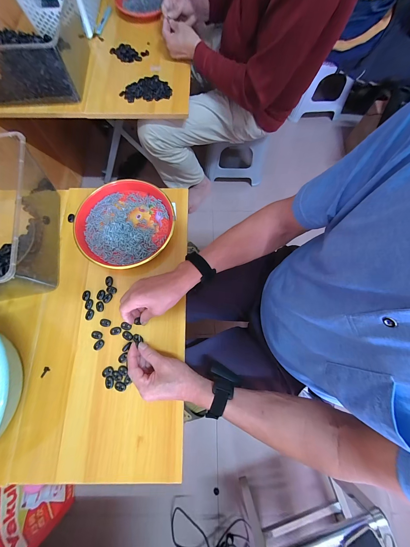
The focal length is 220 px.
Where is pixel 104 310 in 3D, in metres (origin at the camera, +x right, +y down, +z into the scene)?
(-0.209, 0.077, 0.450)

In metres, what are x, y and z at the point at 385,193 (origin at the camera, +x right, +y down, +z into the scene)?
(0.183, -0.081, 0.220)

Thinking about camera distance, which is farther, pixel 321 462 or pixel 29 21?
pixel 29 21

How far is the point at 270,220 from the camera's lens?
38.1 cm

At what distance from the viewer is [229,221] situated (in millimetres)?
1077

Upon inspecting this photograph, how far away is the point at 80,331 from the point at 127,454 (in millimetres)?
237

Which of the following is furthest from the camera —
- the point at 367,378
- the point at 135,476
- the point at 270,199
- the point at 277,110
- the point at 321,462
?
the point at 270,199

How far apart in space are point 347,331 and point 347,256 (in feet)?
0.288

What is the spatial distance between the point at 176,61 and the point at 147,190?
0.449 m

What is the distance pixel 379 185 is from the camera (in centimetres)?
22.5

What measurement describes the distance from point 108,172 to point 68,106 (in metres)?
0.405

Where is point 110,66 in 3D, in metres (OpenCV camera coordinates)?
(-0.282, -0.614, 0.645)

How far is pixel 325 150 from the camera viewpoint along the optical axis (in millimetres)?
1148

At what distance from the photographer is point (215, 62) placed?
0.591 metres

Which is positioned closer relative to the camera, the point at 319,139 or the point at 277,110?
the point at 277,110

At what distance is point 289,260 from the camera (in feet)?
1.418

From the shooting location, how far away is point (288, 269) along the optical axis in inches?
16.41

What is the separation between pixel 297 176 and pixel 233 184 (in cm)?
45.9

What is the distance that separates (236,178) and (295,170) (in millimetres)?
439

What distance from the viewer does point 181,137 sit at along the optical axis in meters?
0.683

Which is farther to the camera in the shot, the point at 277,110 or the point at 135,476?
the point at 277,110

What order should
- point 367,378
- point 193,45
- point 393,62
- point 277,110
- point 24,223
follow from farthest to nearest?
point 393,62 > point 277,110 > point 193,45 > point 24,223 > point 367,378

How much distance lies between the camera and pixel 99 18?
68.7 centimetres
